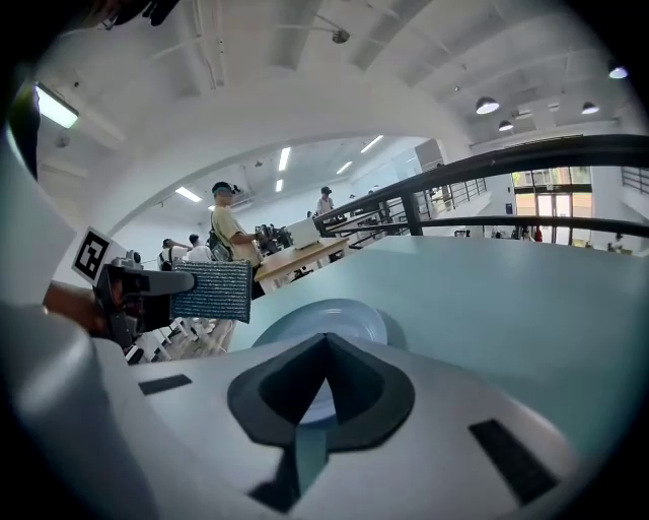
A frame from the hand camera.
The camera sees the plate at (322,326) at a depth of 0.303 m.
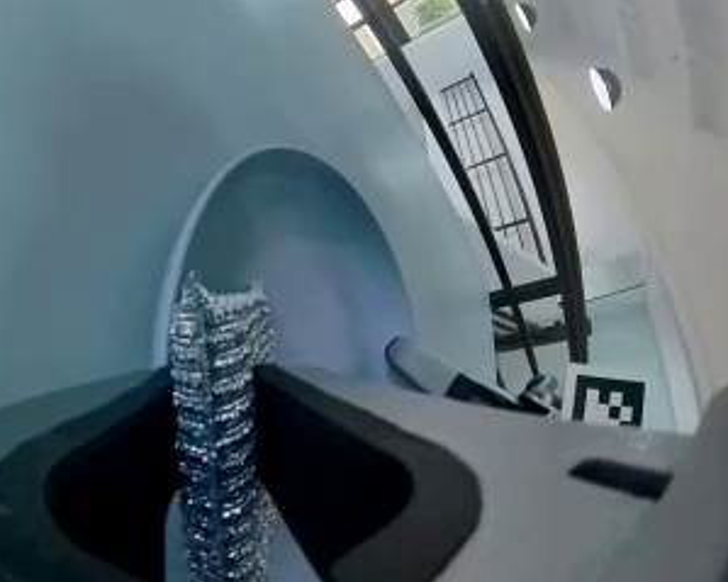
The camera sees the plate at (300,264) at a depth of 0.246 m.
